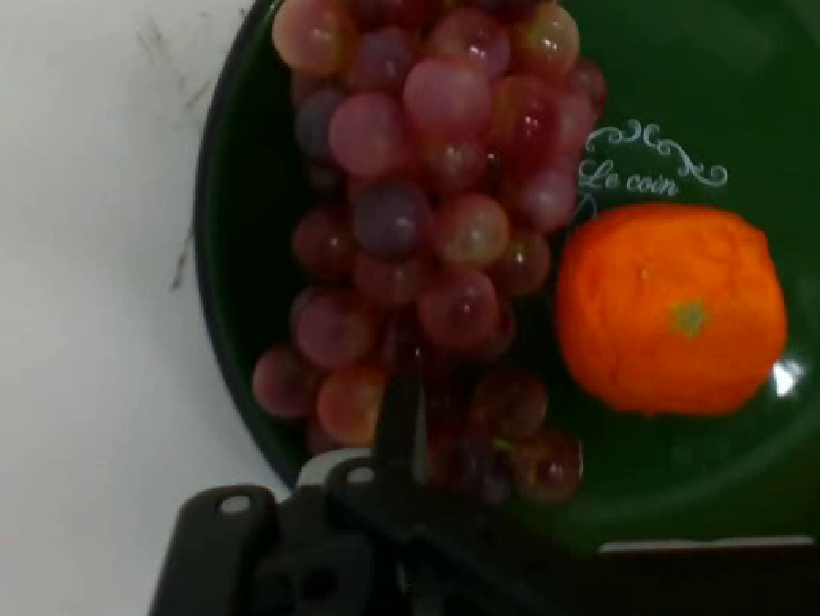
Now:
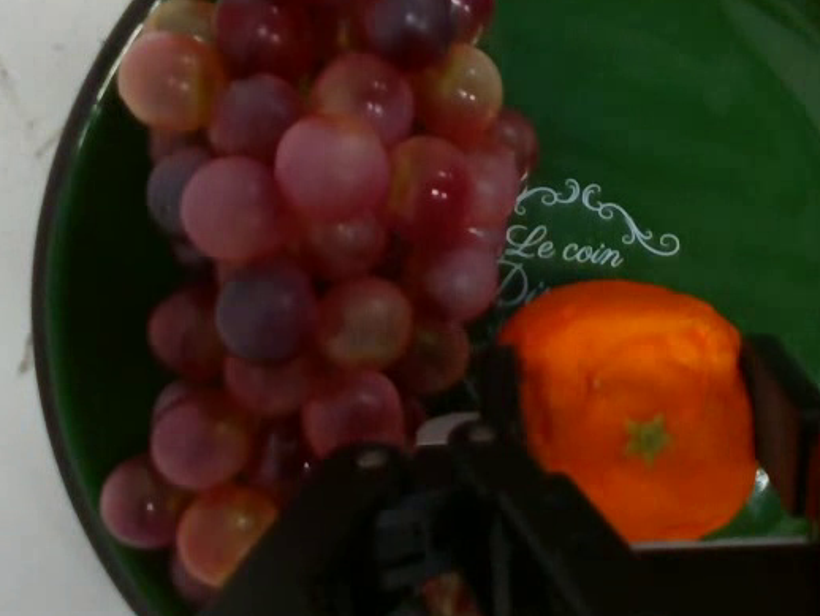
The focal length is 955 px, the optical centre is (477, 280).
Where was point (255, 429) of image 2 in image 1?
[379, 319]
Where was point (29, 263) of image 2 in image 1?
[180, 196]
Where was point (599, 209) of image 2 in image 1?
[657, 146]
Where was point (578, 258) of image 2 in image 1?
[640, 188]
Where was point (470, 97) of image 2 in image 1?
[553, 46]
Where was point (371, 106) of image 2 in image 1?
[477, 51]
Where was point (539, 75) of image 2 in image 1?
[609, 32]
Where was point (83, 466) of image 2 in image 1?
[235, 353]
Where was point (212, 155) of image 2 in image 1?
[348, 93]
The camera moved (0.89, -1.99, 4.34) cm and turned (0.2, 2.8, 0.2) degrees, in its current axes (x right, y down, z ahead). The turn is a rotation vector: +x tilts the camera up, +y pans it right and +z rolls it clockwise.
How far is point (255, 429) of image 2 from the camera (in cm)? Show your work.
Match in image 1: (379, 319)
Lens distortion: small
With the camera's turn undone = (379, 319) rotated by (-0.2, -2.8, -0.2) degrees = (332, 323)
Parallax in y = 323 - 429 = -106 px
Pixels from centre = 323 - 280 = 43 px
Depth = (focal length · move down - pixels from centre · move ahead) / parallax = (955 · (-1.99) - 43 · 4.34) / (-106) = (-1900.45 - 186.62) / (-106) = -2087.07 / (-106) = 19.7 cm
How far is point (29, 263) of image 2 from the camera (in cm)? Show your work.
Match in image 1: (180, 196)
Lens distortion: small
With the camera's turn undone = (180, 196) rotated by (-0.2, -2.8, -0.2) degrees = (128, 199)
Parallax in x = 128 - 29 = 99 px
Pixels from centre = 128 - 477 = -349 px
Depth = (focal length · move right - pixels from centre · move ahead) / parallax = (955 · 0.89 - (-349) · 4.34) / 99 = (849.95 - (-1514.66)) / 99 = 2364.61 / 99 = 23.9 cm
